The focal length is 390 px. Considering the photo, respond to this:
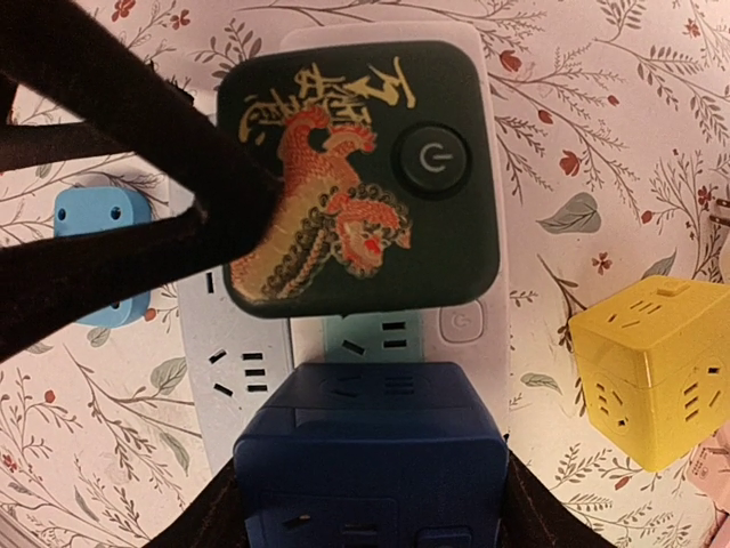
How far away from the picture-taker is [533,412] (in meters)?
0.168

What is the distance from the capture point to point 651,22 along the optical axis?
6.00 inches

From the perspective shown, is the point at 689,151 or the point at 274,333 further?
the point at 689,151

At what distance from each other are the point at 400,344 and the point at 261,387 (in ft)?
0.183

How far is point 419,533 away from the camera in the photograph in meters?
0.071

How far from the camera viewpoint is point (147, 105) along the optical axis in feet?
0.132

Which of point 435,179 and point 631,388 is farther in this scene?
point 631,388

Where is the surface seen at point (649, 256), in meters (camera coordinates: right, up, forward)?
(0.144, 0.008, 0.162)

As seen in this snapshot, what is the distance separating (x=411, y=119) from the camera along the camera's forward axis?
70 mm

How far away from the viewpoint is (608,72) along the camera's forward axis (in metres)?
0.156

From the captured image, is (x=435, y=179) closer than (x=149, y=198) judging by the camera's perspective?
Yes

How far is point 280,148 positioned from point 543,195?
13.2 cm

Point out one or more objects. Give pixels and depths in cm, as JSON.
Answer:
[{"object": "white power strip", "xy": [493, 344], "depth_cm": 13.1}, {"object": "dark blue cube plug", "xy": [371, 456], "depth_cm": 7.1}, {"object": "gold dragon", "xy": [303, 183], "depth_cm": 7.2}, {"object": "yellow cube socket", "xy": [649, 365], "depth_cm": 10.7}]

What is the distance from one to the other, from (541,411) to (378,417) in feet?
0.408

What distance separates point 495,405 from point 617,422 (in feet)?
0.200

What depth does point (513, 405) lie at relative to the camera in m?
0.168

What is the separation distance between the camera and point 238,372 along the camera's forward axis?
0.456 feet

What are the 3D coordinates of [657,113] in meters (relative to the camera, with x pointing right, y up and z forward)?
(0.156, 0.085, 0.157)
